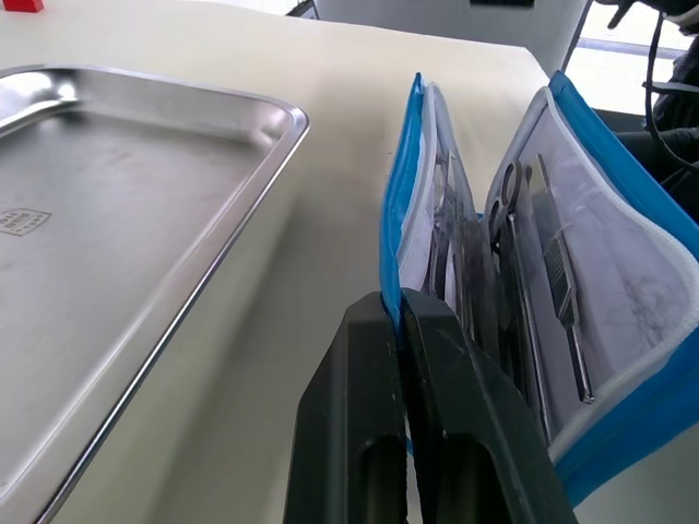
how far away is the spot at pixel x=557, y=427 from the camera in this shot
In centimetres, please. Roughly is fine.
It's 10 centimetres away.
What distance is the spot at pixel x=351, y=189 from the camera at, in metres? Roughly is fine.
Around 0.26 metres.
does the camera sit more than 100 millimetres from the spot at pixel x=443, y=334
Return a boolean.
False
